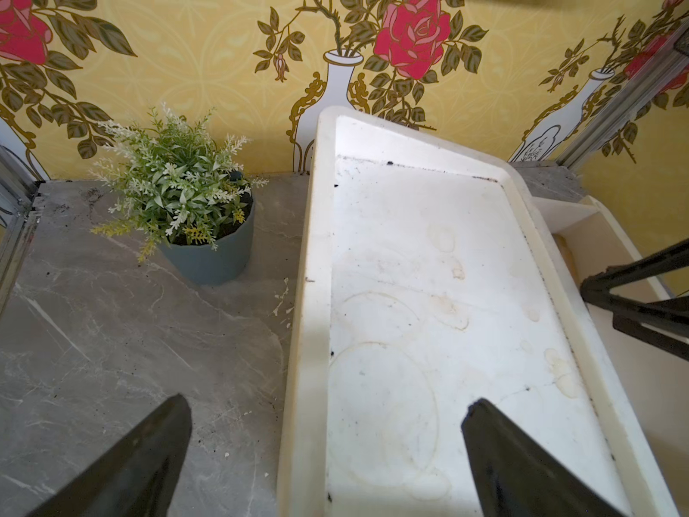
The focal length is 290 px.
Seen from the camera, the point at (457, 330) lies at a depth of 195 mm.
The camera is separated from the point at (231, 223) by 352 mm.
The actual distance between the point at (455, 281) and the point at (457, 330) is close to 35 mm.
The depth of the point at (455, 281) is 214 mm.
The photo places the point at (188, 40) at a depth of 372 mm.
